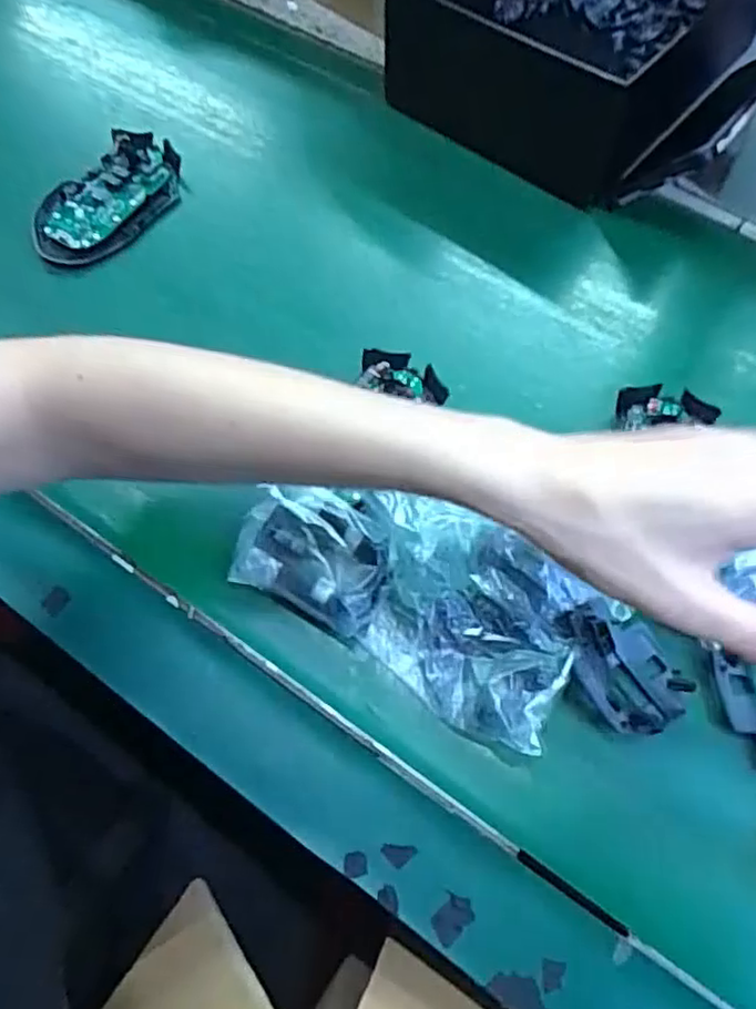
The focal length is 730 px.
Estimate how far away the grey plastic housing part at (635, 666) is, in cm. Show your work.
Edges: (566, 612), (665, 728)
Actual size ≈ 7.4 cm
Size in pixels = √((665 - 566)² + (728 - 612)²) = 153 px
Depth = focal length × actual size / size in pixels = 730 × 7.4 / 153 = 35.3 cm
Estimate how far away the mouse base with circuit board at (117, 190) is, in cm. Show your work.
Edges: (46, 264), (169, 141)
Actual size ≈ 11.3 cm
Size in pixels = √((169 - 46)² + (264 - 141)²) = 174 px
Depth = focal length × actual size / size in pixels = 730 × 11.3 / 174 = 47.4 cm
